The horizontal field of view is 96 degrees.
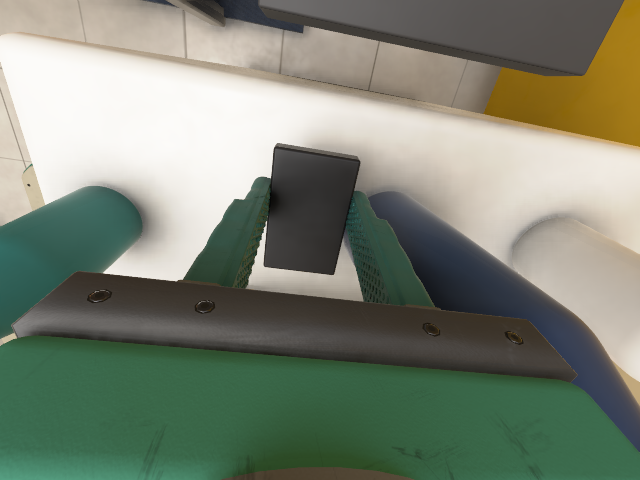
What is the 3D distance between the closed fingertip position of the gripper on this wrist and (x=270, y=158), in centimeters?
5.8

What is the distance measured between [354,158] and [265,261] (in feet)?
0.319

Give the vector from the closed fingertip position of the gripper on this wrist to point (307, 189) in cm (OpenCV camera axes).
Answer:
(-0.1, -0.4, -1.8)

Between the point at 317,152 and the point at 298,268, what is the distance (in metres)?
0.087

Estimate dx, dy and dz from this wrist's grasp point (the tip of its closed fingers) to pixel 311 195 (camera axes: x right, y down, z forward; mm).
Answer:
(2, -1, -16)

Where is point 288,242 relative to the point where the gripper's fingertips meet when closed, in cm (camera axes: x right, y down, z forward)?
(-1.5, 3.0, 0.1)

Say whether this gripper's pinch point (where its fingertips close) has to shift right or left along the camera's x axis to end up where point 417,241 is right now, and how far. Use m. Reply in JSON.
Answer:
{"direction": "right", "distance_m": 0.065}

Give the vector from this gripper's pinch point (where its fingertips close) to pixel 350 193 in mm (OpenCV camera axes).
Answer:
(27, -2, -16)

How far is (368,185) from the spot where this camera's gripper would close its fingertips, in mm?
68

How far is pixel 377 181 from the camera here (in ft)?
0.813

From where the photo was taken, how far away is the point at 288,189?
18.8 cm

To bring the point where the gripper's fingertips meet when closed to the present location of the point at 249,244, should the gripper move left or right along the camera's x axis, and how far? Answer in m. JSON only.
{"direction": "left", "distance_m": 0.023}

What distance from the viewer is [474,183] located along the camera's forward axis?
0.824 ft

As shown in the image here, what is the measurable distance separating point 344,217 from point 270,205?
2.00 inches

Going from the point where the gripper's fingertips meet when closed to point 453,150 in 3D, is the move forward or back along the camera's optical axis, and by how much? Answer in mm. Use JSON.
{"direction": "forward", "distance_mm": 31}

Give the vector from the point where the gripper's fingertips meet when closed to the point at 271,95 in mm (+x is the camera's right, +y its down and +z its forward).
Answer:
(-29, -79, 8)

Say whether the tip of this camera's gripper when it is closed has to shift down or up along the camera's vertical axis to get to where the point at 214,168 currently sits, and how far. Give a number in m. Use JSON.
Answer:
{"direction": "up", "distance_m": 0.030}

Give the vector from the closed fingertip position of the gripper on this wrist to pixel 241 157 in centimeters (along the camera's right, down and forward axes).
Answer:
(-5.6, -3.8, 2.8)

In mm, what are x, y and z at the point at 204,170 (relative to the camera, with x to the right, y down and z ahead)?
(-96, -57, 239)

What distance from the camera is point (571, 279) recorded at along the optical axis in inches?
8.68
